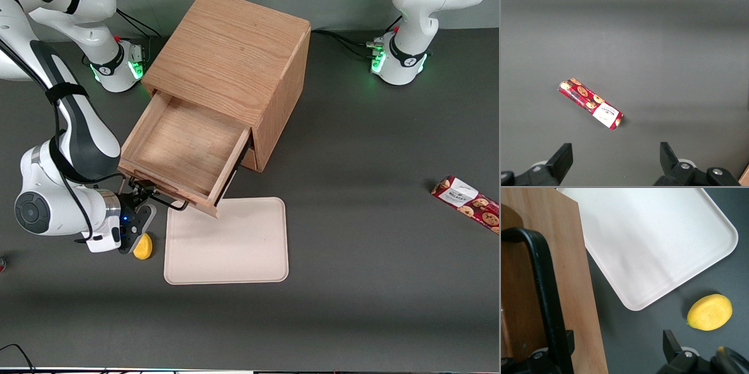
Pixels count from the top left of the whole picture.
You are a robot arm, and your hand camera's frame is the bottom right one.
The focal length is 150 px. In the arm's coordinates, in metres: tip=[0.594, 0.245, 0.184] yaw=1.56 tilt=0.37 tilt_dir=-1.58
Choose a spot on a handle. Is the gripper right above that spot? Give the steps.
Handle: at (543, 285)
Spot straight below the gripper: (654, 293)
Gap right in the picture ≈ -0.024 m
Gap up in the picture ≈ 0.058 m
Picture right, in the arm's axes = (cos(yaw), sin(yaw)) = (cos(1.56), sin(1.56)) = (0.011, 1.000)
Picture up, in the arm's axes = (-sin(yaw), cos(yaw)) = (-1.000, 0.011)
Move = gap right · picture right + gap up · picture up = -0.024 · (0.011, 1.000) + 0.058 · (-1.000, 0.011) = (-0.058, -0.023) m
Target = tip + move = (0.594, 0.245) + (-0.058, -0.023) = (0.536, 0.222) m
Length of the move = √((-0.058)² + (-0.023)²) = 0.062 m
Lined up (within 0.02 m)? 0.062 ≥ 0.02, so no
